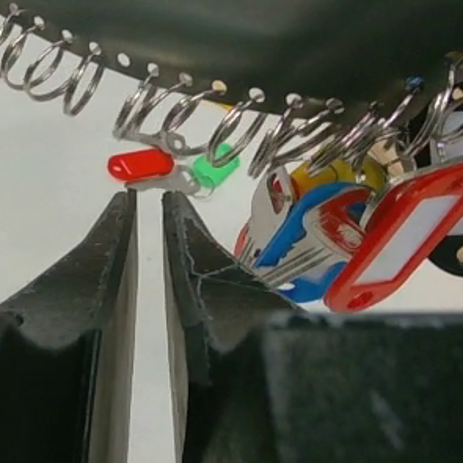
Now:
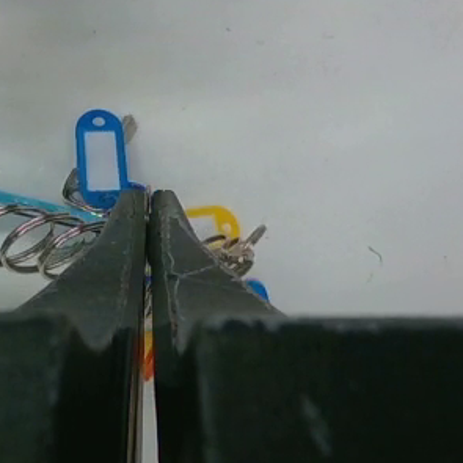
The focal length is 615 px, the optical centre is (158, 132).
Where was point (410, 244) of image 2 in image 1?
hidden
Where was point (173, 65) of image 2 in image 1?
hidden
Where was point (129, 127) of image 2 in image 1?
hidden
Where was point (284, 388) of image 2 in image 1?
on the gripper
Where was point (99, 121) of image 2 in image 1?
hidden
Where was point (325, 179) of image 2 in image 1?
hidden
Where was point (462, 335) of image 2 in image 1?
on the gripper
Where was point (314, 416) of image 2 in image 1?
on the gripper
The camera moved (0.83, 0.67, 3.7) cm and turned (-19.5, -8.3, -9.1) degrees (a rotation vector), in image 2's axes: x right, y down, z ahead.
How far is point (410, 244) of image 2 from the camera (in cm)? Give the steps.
In image 1: hidden, so can't triangulate
Depth by eye ≈ 31.3 cm
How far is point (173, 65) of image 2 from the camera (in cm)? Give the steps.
In image 1: hidden, so can't triangulate
Depth by eye ≈ 31.2 cm
